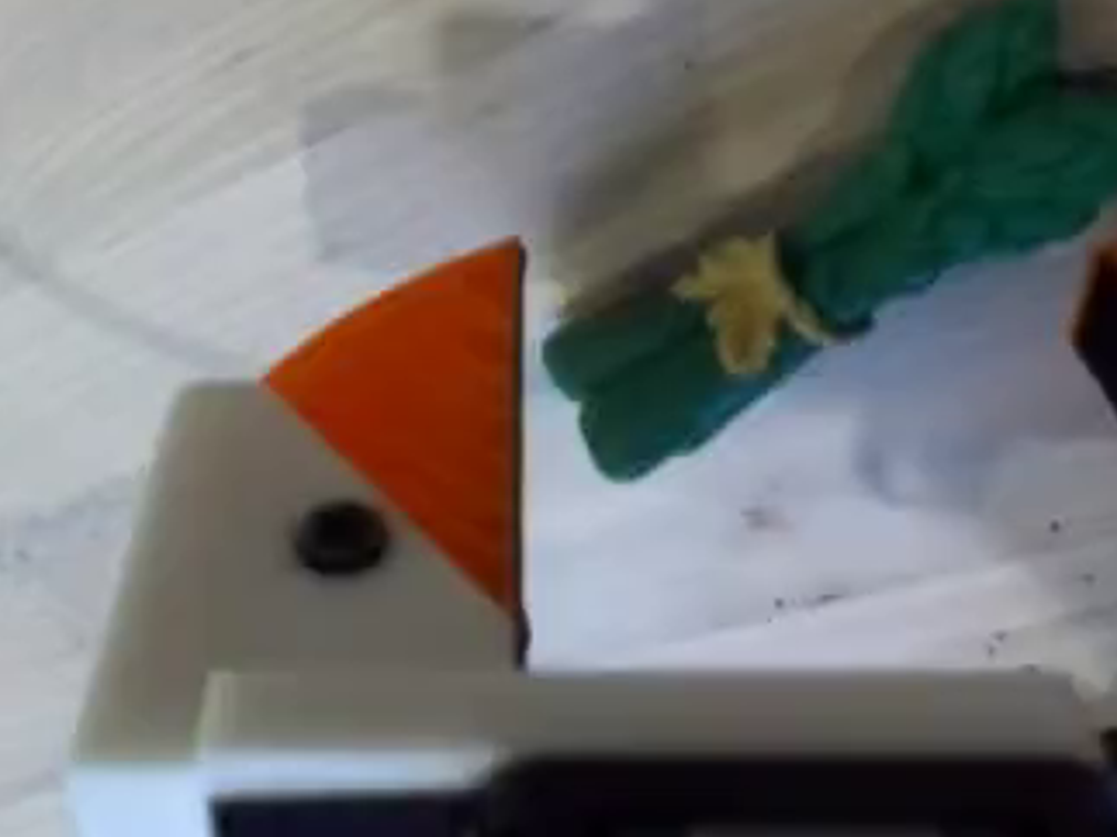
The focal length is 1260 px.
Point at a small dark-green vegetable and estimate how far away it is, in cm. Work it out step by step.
Position in the image: (848, 223)
Endpoints: (590, 454), (1087, 69)
Apparent span = sqrt((1087 - 590)^2 + (454 - 69)^2) = 629 px
Real span ≈ 9.3 cm
Distance = focal length * real span / apparent span = 1260 * 9.3 / 629 = 18.6 cm
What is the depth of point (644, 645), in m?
0.272
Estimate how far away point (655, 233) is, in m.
0.205
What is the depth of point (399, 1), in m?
0.186
